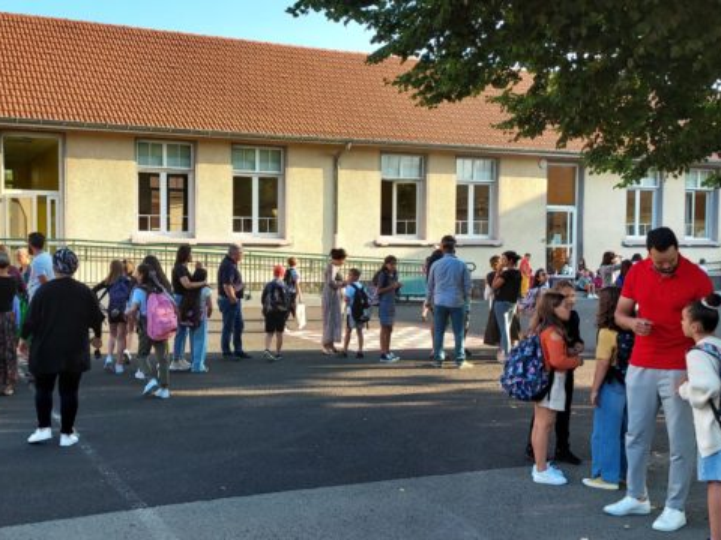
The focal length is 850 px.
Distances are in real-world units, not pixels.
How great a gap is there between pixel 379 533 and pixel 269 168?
19.3 meters

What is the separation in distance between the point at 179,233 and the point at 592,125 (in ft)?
50.2

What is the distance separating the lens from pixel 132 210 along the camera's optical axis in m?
21.9

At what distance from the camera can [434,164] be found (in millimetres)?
25978

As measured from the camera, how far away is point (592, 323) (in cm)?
1926

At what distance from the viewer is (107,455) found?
6.93 m

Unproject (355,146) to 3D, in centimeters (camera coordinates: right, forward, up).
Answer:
(-16, 2443, 354)

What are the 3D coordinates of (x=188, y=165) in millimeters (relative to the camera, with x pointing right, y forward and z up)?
(-4648, 22775, 2823)

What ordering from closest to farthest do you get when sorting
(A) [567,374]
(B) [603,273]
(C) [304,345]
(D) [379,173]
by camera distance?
(A) [567,374] → (C) [304,345] → (B) [603,273] → (D) [379,173]

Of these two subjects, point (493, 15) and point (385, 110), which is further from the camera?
point (385, 110)

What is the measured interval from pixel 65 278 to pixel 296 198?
1667 centimetres

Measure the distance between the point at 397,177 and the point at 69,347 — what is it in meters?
19.2

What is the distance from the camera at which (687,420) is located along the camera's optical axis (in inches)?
220

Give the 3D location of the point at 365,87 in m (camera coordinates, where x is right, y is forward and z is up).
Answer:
(0.15, 27.29, 5.82)

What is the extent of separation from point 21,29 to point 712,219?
24.0 metres

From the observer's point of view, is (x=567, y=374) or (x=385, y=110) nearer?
(x=567, y=374)

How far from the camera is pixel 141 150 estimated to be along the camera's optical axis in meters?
22.1

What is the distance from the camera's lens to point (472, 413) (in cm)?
919

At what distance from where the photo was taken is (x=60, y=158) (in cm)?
2087

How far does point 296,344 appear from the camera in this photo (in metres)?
15.1

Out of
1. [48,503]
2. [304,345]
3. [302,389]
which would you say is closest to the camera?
[48,503]

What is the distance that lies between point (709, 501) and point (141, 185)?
19163 mm

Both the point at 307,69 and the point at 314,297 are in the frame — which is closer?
the point at 314,297
